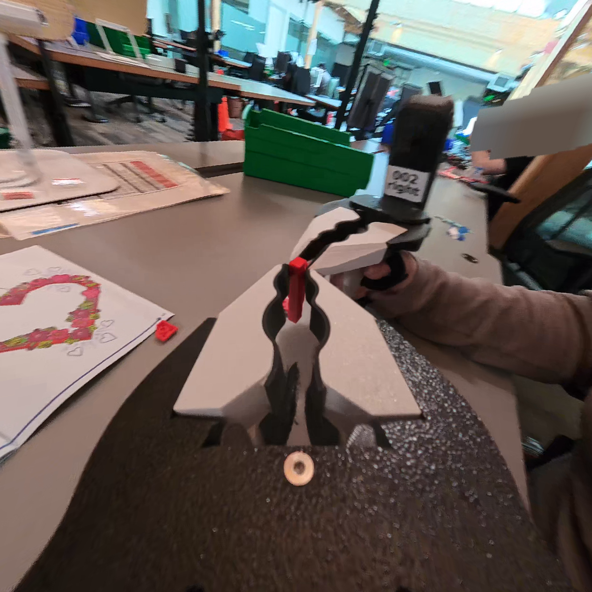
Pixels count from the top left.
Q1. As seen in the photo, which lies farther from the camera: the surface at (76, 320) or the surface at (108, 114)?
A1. the surface at (108, 114)

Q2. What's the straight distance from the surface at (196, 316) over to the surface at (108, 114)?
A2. 4.31 m

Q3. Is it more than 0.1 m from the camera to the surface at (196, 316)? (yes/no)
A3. yes

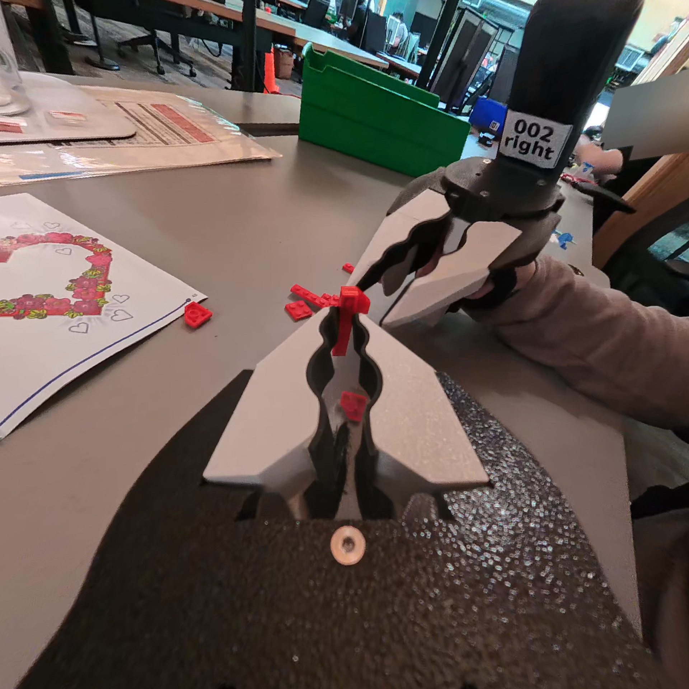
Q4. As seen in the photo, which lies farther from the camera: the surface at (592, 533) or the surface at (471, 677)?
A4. the surface at (592, 533)

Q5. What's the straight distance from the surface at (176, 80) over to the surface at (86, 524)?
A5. 4.23 m

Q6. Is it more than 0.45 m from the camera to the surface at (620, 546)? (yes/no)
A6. no

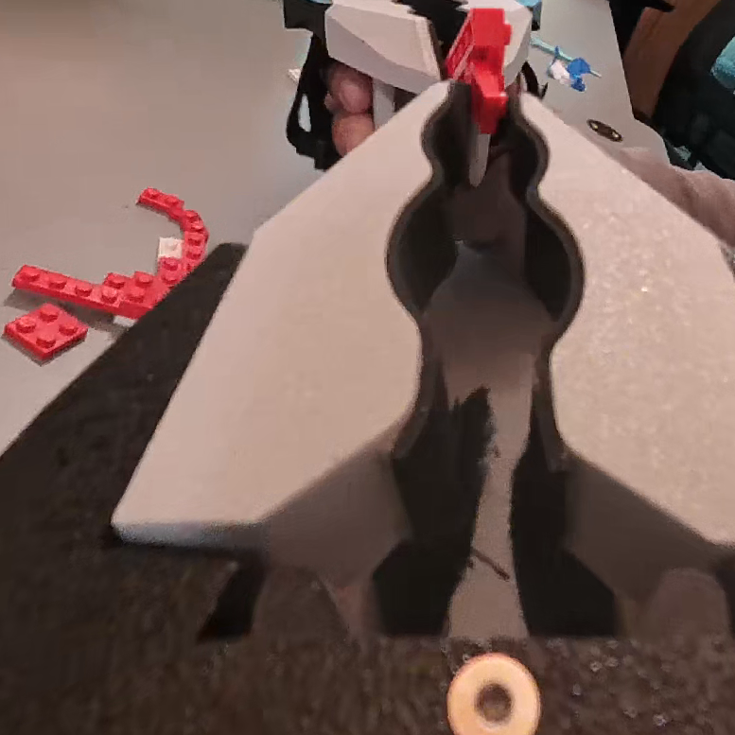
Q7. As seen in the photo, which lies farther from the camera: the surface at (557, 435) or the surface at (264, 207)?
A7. the surface at (264, 207)

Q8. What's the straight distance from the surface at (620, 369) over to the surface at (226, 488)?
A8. 0.04 m

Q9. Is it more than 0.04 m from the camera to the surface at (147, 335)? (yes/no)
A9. yes

